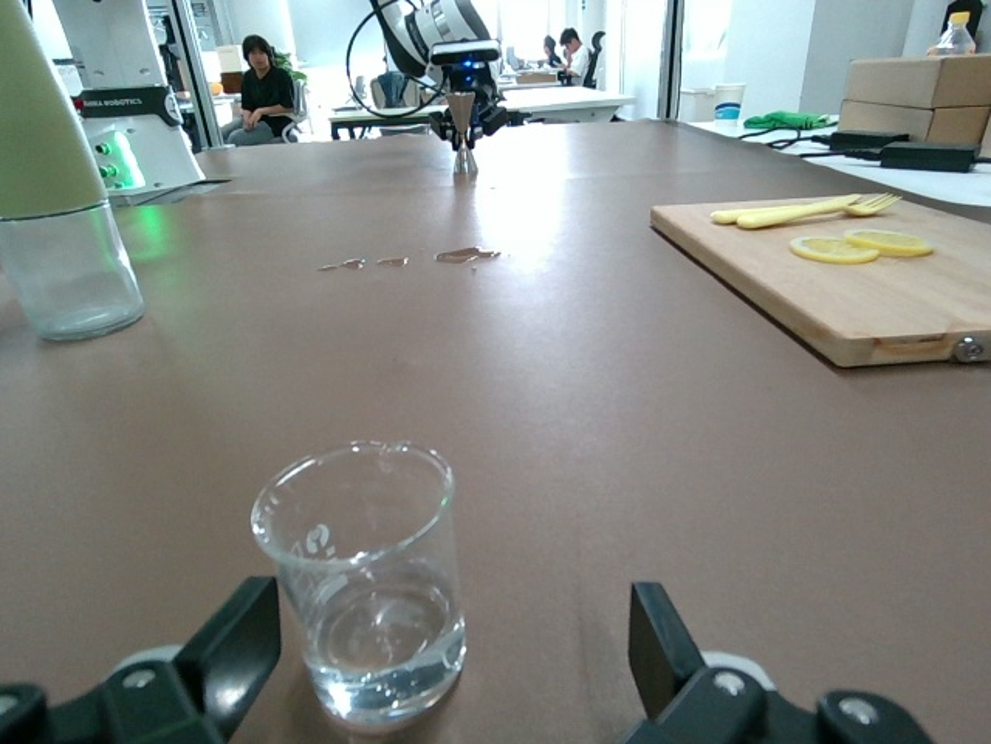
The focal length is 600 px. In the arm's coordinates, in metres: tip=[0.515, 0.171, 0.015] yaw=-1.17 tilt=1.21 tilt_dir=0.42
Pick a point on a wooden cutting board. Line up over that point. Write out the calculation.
Wooden cutting board: pixel (886, 310)
Spot straight below the gripper: (463, 617)
Offset right in the picture ~ 0.233 m
Offset up in the picture ~ 0.194 m
Picture right, in the arm's axes = (cos(yaw), sin(yaw)) = (cos(-1.17), sin(-1.17)) = (0.390, -0.921)
Picture up, in the arm's axes = (-sin(yaw), cos(yaw)) = (0.921, 0.390)
Move = offset right * picture right + offset up * picture up = 0.233 * (0.390, -0.921) + 0.194 * (0.921, 0.390) = (0.270, -0.139) m
Goal = tip + move = (0.515, 0.171) + (0.270, -0.139) = (0.785, 0.032) m
Distance to move = sqrt(0.270**2 + (-0.139)**2) = 0.304 m
Lined up before moving (within 0.02 m)? 0.304 >= 0.02, so no
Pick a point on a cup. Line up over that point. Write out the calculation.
Cup: pixel (352, 526)
Spot straight below the gripper: (463, 617)
Offset right in the picture ~ -0.031 m
Offset up in the picture ~ 0.015 m
Picture right, in the arm's axes = (cos(yaw), sin(yaw)) = (cos(-1.17), sin(-1.17)) = (0.390, -0.921)
Picture up, in the arm's axes = (-sin(yaw), cos(yaw)) = (0.921, 0.390)
Move = offset right * picture right + offset up * picture up = -0.031 * (0.390, -0.921) + 0.015 * (0.921, 0.390) = (0.002, 0.034) m
Goal = tip + move = (0.515, 0.171) + (0.002, 0.034) = (0.517, 0.205) m
Distance to move = sqrt(0.002**2 + 0.034**2) = 0.034 m
Lined up before moving (within 0.02 m)? 0.034 >= 0.02, so no
